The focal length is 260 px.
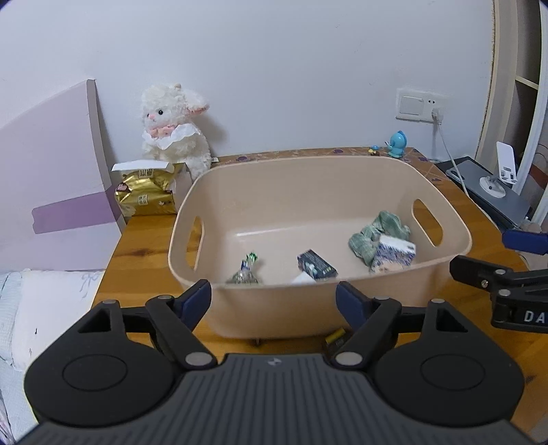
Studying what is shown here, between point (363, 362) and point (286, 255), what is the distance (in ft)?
1.014

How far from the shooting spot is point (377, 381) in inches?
1.92

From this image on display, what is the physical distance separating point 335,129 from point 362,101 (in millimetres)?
111

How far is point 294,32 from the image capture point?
0.471 metres

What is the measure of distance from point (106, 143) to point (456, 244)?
0.792 meters

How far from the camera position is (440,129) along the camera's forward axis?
2.117 feet

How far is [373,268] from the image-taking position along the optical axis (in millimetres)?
316

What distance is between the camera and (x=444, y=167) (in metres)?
0.652

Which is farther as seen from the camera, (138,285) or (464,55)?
(464,55)

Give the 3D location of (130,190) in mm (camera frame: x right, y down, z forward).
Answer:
(-288, -64, 449)

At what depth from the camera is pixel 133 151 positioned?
0.606m

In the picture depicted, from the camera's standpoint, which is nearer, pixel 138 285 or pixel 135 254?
pixel 138 285

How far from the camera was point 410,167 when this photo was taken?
0.321 meters

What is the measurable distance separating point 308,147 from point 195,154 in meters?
0.303

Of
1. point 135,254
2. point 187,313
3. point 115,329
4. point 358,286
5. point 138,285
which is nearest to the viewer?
point 115,329

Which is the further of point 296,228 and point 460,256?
point 296,228

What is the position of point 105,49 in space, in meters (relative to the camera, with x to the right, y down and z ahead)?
(-0.420, -0.428, 0.414)

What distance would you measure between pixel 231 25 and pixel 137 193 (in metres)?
0.423

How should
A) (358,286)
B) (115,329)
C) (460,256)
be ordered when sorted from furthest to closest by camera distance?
(358,286) > (460,256) > (115,329)

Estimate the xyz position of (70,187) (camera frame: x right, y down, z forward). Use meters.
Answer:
(-0.562, -0.096, 0.529)

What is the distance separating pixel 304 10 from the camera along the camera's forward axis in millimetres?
435

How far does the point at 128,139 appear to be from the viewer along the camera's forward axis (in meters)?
0.583

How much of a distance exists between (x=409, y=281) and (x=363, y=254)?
0.137 meters
